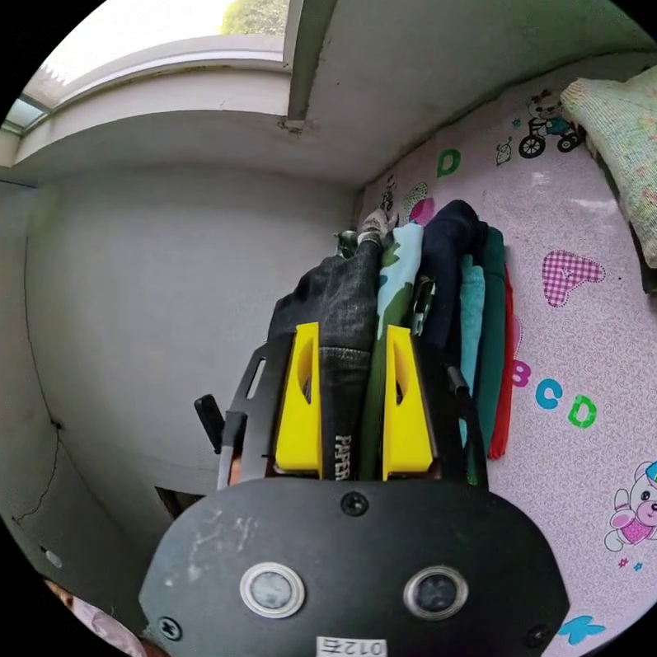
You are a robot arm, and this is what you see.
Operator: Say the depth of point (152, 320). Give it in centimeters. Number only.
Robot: 84.3
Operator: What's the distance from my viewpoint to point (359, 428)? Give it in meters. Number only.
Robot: 0.134
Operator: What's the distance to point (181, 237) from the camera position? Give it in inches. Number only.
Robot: 30.9
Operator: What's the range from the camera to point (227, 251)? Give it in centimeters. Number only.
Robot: 83.4
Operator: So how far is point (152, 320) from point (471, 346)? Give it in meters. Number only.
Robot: 1.112
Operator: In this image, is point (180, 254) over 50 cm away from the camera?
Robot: yes
